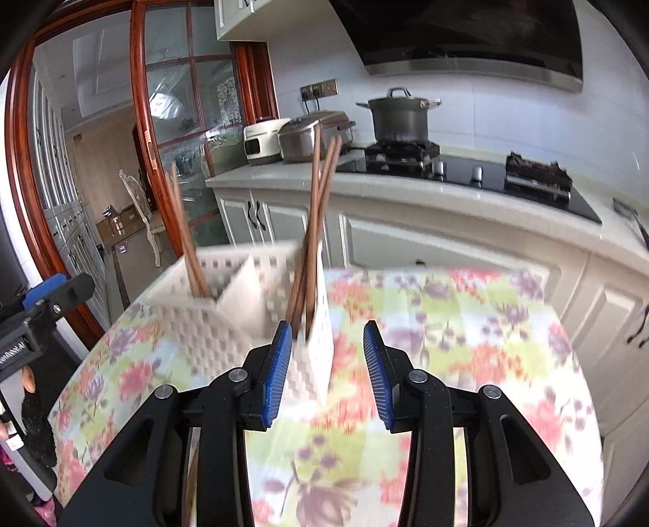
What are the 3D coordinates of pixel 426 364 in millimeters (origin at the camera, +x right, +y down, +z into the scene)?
(116, 112, 259)

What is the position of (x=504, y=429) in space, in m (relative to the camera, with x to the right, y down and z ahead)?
(0.054, 0.049, 0.049)

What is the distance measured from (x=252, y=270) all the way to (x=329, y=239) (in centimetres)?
59.0

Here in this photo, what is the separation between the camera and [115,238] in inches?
142.23

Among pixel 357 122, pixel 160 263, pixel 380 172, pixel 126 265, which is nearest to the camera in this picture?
pixel 380 172

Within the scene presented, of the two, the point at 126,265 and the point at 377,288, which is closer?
the point at 377,288

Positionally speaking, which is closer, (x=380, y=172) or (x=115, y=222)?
(x=380, y=172)

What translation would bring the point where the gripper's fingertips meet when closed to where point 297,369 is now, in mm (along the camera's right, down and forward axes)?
(-25, 49, 67)

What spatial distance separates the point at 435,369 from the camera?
25.1 cm

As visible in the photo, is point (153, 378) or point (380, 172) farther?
point (380, 172)

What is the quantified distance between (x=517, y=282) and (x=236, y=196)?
1.09 m

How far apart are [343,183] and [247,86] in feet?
4.04

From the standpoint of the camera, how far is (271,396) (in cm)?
7.5

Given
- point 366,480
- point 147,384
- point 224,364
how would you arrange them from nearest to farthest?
point 366,480 < point 224,364 < point 147,384

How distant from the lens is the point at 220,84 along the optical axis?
1136 millimetres

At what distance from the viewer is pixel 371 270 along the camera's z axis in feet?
1.42

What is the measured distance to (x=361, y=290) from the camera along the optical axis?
392 millimetres

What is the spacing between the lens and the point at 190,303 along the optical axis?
0.17 m

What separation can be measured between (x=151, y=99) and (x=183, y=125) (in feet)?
0.89

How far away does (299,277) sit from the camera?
215 millimetres

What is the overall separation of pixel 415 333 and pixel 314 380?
15.9cm

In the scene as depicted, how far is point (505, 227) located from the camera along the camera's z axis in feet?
1.39

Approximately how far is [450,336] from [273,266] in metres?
0.23

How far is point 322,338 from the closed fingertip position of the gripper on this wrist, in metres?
0.10

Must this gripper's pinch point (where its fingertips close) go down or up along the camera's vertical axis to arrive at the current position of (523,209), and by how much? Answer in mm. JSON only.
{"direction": "up", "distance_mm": 150}

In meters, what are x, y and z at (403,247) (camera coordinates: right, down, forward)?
(0.205, -0.054, 0.641)

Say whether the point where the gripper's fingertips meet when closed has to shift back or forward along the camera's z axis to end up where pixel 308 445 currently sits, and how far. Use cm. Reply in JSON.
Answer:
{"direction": "forward", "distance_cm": 6.8}
